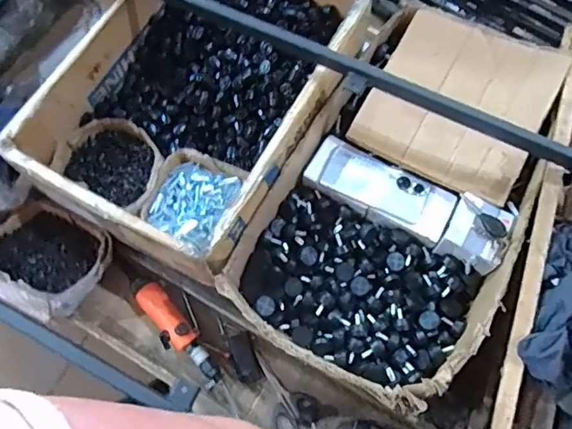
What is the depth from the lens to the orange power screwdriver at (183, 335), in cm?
79.1
